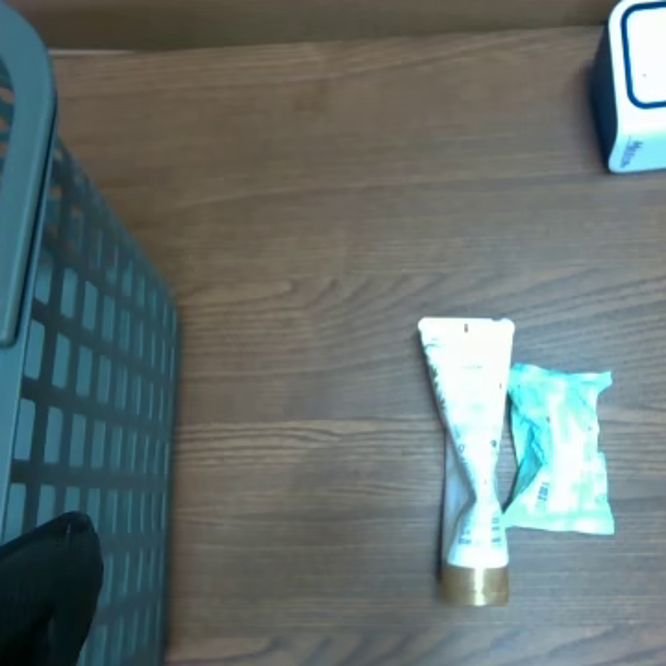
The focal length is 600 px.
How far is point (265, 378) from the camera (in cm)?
50.5
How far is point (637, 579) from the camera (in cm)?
45.1
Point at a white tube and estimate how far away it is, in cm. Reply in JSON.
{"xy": [465, 343], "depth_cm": 47.2}
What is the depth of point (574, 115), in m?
0.56
